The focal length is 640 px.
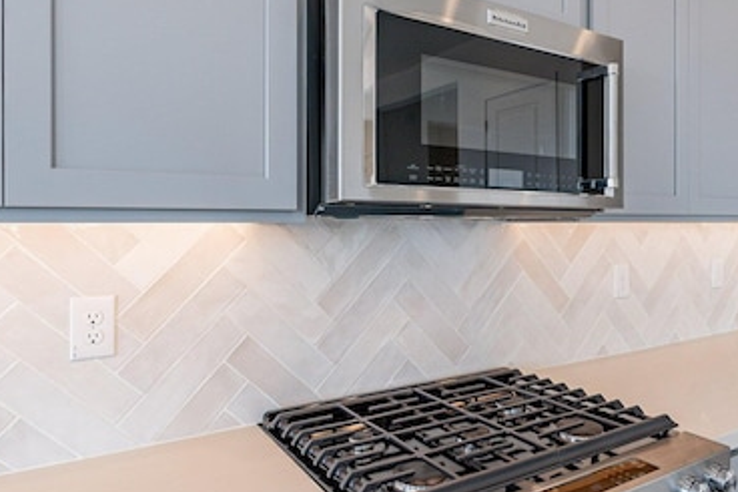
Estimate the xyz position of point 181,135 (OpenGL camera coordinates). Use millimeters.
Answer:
(-294, 176, -1048)

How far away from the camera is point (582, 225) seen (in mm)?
1960

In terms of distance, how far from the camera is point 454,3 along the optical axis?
1.22 metres

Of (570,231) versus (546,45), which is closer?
(546,45)

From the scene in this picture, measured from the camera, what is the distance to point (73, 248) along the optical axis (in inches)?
49.4

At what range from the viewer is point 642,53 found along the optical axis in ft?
5.41

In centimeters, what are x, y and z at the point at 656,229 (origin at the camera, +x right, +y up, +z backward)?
(101, 6, -215)

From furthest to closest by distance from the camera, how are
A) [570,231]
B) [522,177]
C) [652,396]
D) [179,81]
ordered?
[570,231], [652,396], [522,177], [179,81]

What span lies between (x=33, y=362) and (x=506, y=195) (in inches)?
37.2

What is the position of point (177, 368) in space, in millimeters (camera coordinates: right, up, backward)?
(-388, -251, -1352)

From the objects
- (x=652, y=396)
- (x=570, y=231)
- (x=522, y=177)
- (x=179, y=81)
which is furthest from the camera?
(x=570, y=231)

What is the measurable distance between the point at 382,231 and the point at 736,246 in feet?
5.46

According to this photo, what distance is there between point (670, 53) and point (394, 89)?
997 mm

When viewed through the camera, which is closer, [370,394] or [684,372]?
[370,394]

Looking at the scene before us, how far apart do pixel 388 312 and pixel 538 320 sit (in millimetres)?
541

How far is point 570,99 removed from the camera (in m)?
1.41

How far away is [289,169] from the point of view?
1140 mm

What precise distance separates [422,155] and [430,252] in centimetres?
52

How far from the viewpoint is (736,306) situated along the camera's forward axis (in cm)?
245

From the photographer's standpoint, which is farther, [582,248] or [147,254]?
[582,248]

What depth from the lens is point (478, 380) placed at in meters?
1.65

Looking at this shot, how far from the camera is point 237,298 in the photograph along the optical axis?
1.41 meters

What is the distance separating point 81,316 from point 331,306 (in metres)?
0.53
